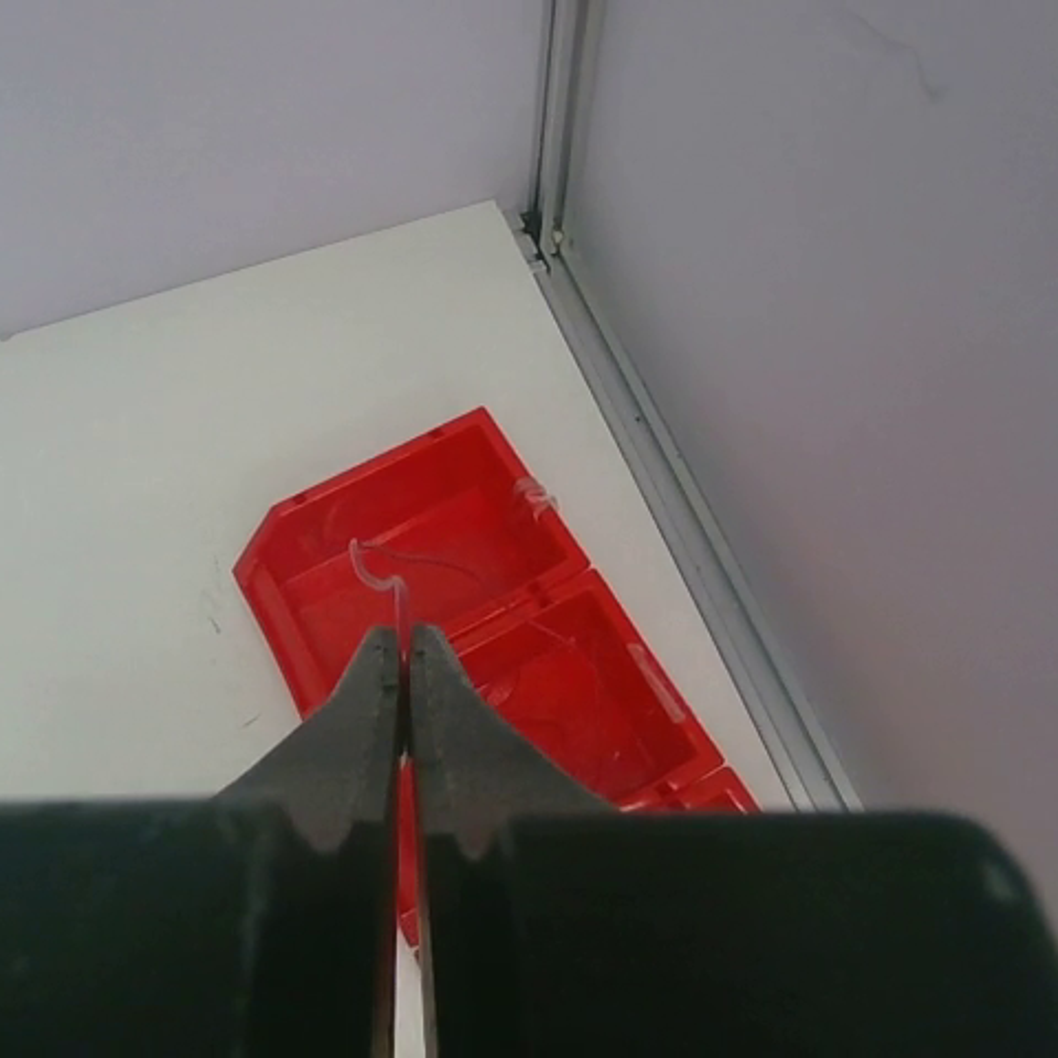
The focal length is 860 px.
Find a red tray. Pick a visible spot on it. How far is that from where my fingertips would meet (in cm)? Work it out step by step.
Where the fingertips would meet: pixel (404, 642), depth ≈ 14.9 cm
Red tray: pixel (441, 512), depth ≈ 56.6 cm
Ahead = object depth - fingertip depth = 56.6 - 14.9 = 41.7 cm
Right of the fingertips ≈ 2.1 cm
Down from the fingertips ≈ -3.6 cm
Straight-line distance = sqrt(ahead^2 + right^2 + down^2) = sqrt(41.7^2 + 2.1^2 + (-3.6)^2) = 41.9 cm
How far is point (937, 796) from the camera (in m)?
0.447
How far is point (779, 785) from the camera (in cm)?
48.4
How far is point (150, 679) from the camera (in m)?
0.533
